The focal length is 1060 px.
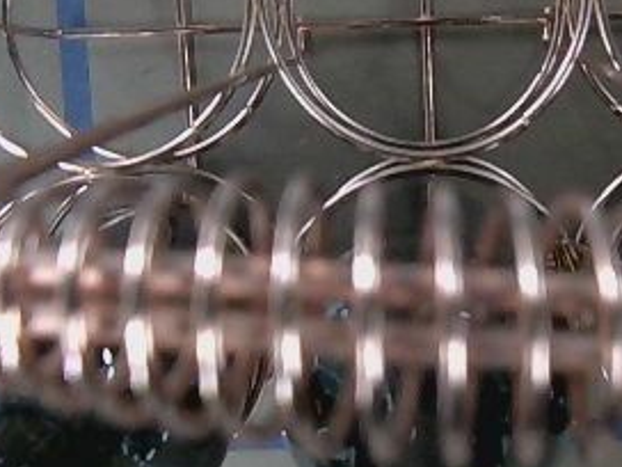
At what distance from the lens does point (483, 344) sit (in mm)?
141

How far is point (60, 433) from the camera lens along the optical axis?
0.199 meters

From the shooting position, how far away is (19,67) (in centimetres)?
40.8

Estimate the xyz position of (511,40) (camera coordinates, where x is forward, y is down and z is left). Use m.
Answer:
(0.387, -0.070, -0.073)

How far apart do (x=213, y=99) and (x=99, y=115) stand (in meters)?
0.044

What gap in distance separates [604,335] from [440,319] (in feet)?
0.075

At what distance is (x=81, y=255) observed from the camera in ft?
0.436

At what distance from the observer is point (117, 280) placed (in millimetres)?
133

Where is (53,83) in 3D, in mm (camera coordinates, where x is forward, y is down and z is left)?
(408, -54, 92)

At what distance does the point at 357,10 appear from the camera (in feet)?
1.286

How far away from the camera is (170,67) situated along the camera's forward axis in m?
0.402

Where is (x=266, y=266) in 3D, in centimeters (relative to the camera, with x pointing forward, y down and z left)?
(14.0, 0.4, 0.6)

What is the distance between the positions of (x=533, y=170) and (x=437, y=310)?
0.858 feet

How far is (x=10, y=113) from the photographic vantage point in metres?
0.411

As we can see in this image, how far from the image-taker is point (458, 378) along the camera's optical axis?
0.563ft

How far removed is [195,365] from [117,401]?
19 millimetres
